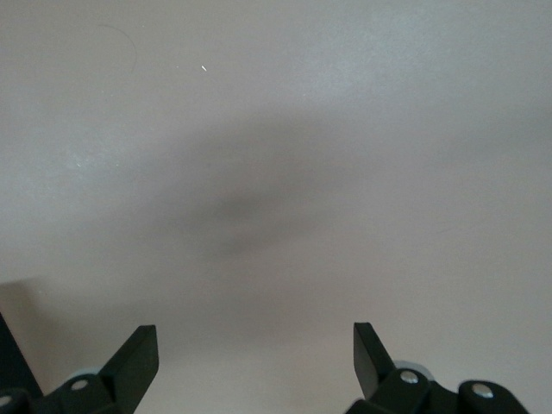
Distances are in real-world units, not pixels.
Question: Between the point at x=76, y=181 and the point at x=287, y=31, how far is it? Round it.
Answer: 12 inches

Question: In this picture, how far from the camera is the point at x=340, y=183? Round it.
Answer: 15 inches

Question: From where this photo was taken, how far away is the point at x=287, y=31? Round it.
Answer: 13 inches

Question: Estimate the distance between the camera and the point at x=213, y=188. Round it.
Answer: 16 inches

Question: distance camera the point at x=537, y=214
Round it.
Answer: 15 inches

